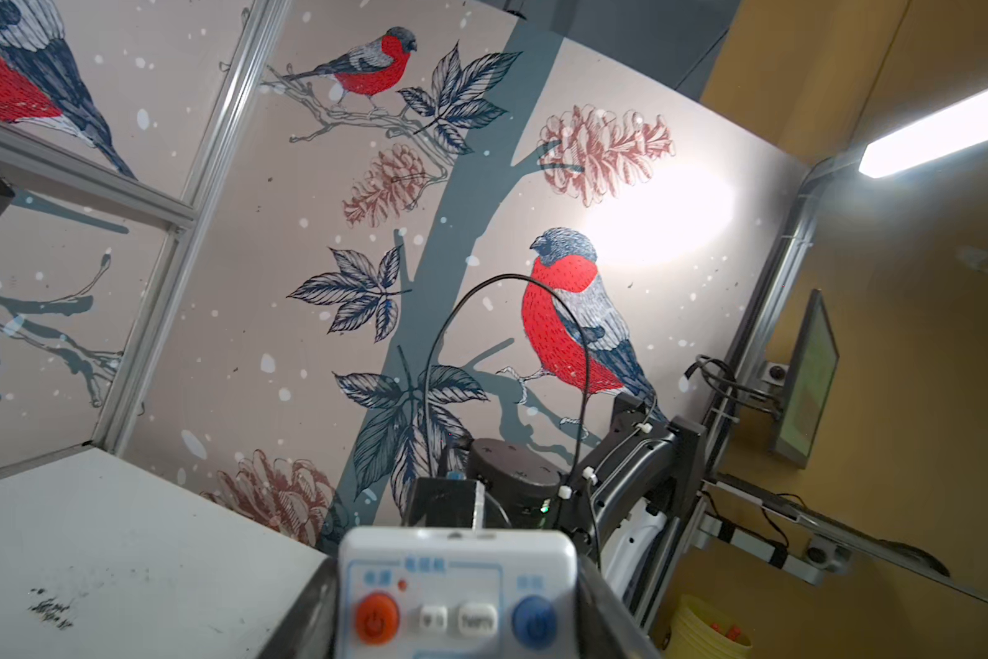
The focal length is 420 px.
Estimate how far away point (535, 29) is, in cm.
72.9
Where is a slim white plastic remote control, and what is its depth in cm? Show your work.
Position in the image: (458, 602)
Edges: (338, 622), (575, 622)
Apparent span = 575 − 338 = 237 px
True span ≈ 4.6 cm
Depth = focal length × true span / apparent span = 420 × 4.6 / 237 = 8.2 cm
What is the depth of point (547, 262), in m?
0.744
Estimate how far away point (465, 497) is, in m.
0.159
